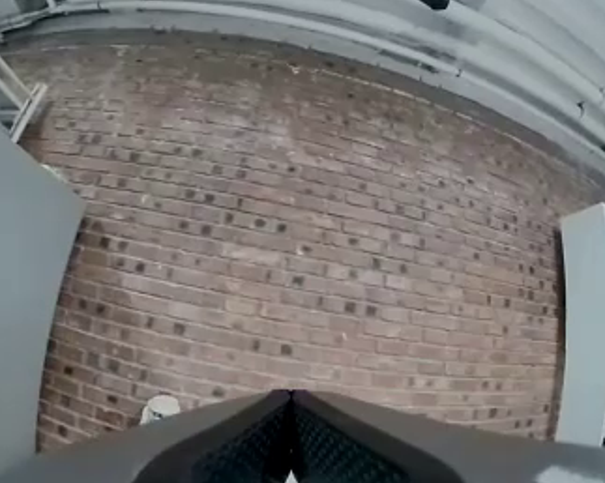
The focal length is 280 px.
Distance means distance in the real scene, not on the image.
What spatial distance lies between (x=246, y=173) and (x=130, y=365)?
30.31 inches

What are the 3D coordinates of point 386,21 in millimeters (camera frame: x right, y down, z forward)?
(367, -935, 1026)

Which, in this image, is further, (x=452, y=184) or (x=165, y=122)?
(x=452, y=184)

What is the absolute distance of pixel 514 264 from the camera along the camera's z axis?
111.0 centimetres

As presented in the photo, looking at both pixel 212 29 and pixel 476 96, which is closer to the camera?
pixel 212 29

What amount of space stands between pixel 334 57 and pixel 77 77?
48.30 inches

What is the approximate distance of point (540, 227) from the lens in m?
1.202

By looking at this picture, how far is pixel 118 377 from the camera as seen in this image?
744mm

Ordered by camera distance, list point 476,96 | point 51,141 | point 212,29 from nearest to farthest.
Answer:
1. point 51,141
2. point 212,29
3. point 476,96

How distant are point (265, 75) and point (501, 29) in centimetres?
103.9

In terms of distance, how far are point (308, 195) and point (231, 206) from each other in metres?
0.276

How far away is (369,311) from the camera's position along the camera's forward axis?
94.4 centimetres

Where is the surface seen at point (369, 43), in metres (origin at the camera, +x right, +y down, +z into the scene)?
(0.313, -0.894, 1.137)

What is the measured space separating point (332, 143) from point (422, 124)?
1.549 ft

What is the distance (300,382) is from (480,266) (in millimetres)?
848

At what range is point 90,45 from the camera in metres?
1.065

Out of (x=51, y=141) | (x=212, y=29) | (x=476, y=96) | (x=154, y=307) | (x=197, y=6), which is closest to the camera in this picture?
(x=154, y=307)

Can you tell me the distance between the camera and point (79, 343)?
74.6 centimetres

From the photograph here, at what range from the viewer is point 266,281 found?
91.2cm

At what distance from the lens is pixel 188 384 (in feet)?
2.565

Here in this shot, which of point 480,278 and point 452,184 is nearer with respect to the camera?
point 480,278

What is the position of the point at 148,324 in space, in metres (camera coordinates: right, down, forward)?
(-0.489, 0.265, 0.809)

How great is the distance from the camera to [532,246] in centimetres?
116.0
